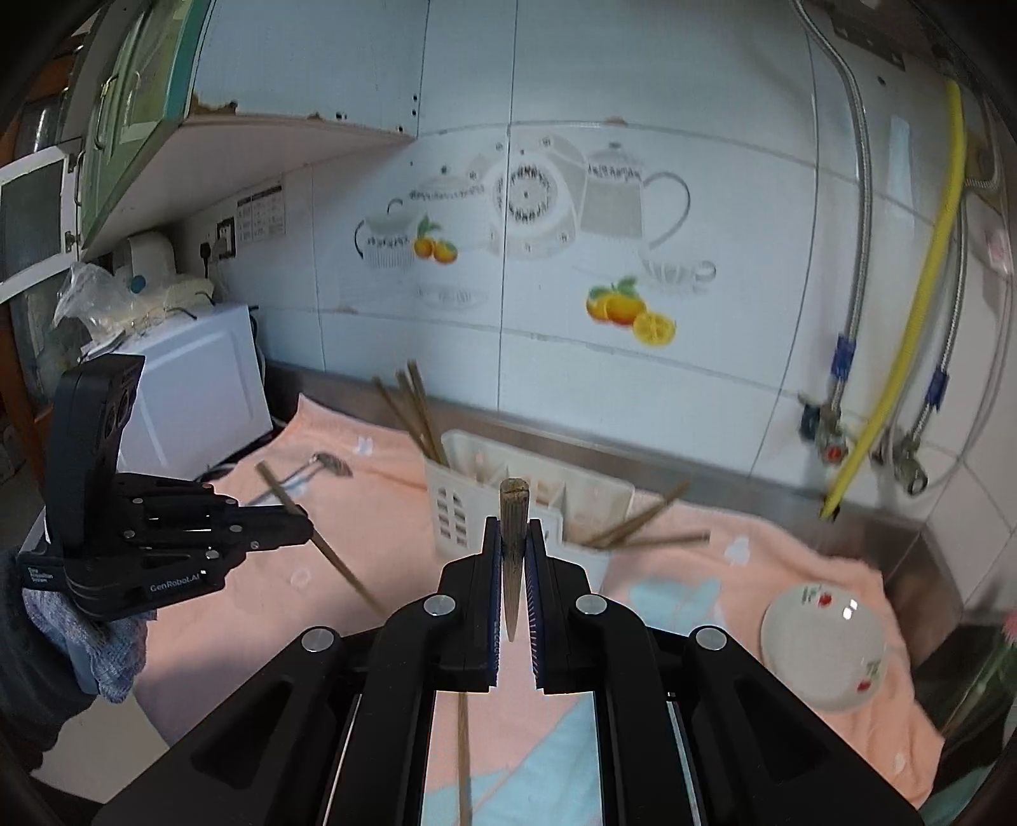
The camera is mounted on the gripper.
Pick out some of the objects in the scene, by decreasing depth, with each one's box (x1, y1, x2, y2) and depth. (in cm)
- metal ladle: [243, 452, 353, 506], 53.1 cm
- white microwave: [116, 304, 271, 480], 47.9 cm
- white plastic basket: [425, 430, 634, 559], 37.1 cm
- metal valve: [799, 400, 849, 466], 30.8 cm

